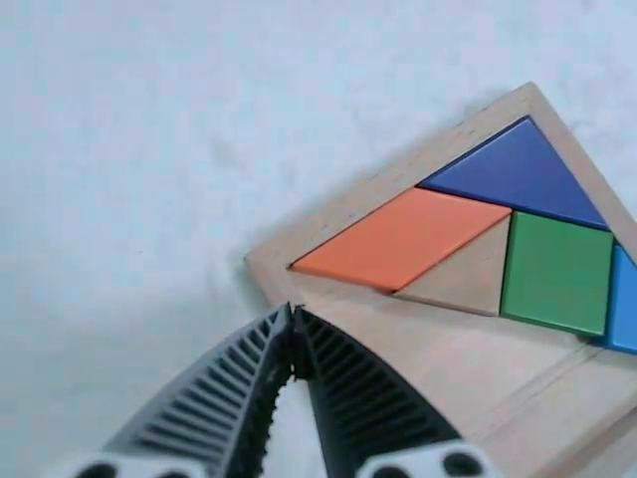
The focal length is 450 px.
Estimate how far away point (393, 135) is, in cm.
16.2
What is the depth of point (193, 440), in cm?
8.2
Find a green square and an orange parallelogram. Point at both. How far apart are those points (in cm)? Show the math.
Green square: pixel (556, 272), depth: about 14.6 cm
Orange parallelogram: pixel (403, 240), depth: about 14.5 cm
Difference in the image plane: about 5.0 cm
Depth difference = 14.6 - 14.5 = 0.1 cm
Total distance = sqrt(difference in the image plane^2 + depth difference^2) = sqrt(5.0^2 + 0.1^2) = 5.0 cm
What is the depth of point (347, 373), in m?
0.100
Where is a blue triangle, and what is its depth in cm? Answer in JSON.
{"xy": [518, 174], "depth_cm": 15.2}
